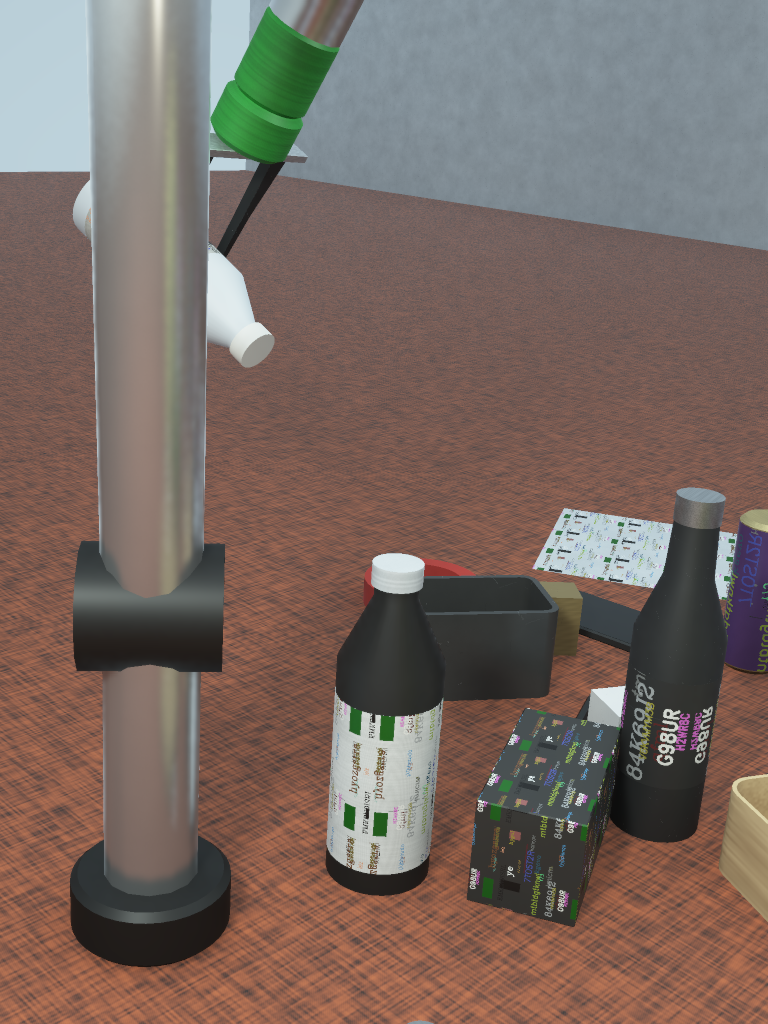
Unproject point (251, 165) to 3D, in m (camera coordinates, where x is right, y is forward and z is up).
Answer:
(-0.603, 5.842, 1.576)

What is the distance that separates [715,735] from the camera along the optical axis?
3.248 ft

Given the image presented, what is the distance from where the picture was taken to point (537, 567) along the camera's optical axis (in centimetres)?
130.7

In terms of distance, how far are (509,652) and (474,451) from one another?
0.713m

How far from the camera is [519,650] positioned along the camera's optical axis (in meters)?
1.013

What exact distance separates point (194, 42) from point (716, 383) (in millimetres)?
1780

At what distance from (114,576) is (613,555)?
80.7 cm

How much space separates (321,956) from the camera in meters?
0.715

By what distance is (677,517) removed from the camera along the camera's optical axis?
2.615 feet

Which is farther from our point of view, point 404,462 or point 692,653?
point 404,462

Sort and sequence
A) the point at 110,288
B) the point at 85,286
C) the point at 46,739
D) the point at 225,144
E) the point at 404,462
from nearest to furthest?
the point at 110,288, the point at 225,144, the point at 46,739, the point at 404,462, the point at 85,286

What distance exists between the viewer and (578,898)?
0.748m

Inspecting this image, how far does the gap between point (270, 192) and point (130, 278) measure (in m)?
4.522

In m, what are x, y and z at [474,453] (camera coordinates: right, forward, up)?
(0.119, 1.690, 0.077)

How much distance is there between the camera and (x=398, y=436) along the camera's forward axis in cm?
174.5

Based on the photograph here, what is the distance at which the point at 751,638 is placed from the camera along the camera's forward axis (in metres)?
1.085

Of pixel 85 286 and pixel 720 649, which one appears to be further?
pixel 85 286
